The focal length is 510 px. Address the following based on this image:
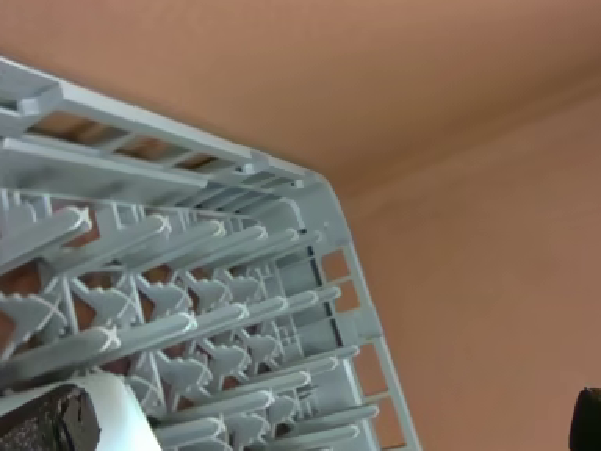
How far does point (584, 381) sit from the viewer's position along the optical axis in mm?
510

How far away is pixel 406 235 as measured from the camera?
1.956ft

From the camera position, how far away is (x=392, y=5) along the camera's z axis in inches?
10.05

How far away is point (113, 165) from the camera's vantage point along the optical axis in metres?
0.303

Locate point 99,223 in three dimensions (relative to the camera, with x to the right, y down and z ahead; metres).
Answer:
(-0.130, -0.002, 0.337)

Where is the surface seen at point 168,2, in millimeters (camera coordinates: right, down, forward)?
(-53, -89, 206)

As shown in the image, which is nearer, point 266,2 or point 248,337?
point 266,2

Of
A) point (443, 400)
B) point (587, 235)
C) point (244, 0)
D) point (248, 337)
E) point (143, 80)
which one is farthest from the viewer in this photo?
point (443, 400)

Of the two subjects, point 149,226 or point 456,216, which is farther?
point 456,216

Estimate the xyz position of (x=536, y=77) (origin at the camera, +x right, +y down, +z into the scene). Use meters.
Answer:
(0.211, -0.132, 0.440)

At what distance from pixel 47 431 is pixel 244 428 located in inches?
12.75

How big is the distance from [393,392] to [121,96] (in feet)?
1.166

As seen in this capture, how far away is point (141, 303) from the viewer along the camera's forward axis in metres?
0.348

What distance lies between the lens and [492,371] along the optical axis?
54.9 cm

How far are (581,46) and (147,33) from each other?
353 mm

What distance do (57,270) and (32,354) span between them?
0.070 meters

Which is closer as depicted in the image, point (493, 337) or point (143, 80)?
point (143, 80)

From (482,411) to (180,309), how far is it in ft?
1.214

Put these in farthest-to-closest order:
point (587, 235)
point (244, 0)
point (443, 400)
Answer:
point (443, 400) > point (587, 235) > point (244, 0)

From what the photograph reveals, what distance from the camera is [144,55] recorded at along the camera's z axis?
0.234 metres

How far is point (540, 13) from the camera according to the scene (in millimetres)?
316

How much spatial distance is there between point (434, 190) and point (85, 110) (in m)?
0.428

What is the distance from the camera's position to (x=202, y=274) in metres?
0.420
